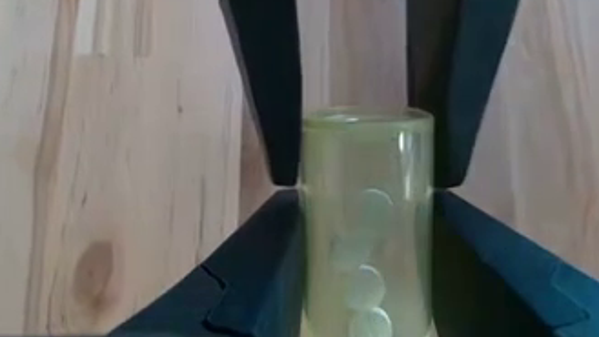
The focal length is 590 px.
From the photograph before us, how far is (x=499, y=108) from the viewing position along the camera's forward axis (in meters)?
0.29

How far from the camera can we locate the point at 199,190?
0.933 ft

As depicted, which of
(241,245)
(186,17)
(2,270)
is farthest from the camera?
(186,17)

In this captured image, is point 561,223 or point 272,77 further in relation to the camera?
point 561,223

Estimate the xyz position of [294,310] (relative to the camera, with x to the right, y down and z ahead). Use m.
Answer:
(-0.001, 0.020, 0.087)

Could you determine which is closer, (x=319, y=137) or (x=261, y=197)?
(x=319, y=137)

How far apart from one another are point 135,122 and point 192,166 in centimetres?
3.6

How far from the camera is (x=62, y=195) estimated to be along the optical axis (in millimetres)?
284

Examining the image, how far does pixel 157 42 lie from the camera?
0.980ft

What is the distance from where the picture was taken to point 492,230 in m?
0.09

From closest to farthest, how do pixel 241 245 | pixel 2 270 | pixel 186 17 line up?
pixel 241 245, pixel 2 270, pixel 186 17

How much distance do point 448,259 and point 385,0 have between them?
0.24 m

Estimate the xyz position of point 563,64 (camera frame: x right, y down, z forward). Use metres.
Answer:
(0.136, -0.053, 0.296)

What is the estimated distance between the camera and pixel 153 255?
27.9cm

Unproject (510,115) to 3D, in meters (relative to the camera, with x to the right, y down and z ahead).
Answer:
(0.106, -0.027, 0.291)

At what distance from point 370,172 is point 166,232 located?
0.20 m

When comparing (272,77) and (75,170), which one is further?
(75,170)

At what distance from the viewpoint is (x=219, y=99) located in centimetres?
29.3

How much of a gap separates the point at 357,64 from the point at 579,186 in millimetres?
123

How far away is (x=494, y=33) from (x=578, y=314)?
49mm

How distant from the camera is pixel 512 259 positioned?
0.08 meters

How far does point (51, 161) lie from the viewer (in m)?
0.29
